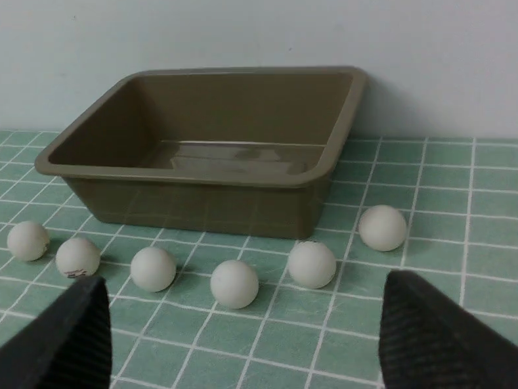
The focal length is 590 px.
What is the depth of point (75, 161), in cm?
63.7
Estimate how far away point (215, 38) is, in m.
0.696
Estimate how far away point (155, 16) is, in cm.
70.7
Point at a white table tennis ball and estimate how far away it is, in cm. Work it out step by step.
Pixel: (233, 276)
Opposite edges: (210, 284), (258, 284)
Span in the image = 258 − 210 = 48 px
True span ≈ 3.9 cm
Depth = focal length × true span ÷ span in the image = 590 × 3.9 ÷ 48 = 47.9 cm
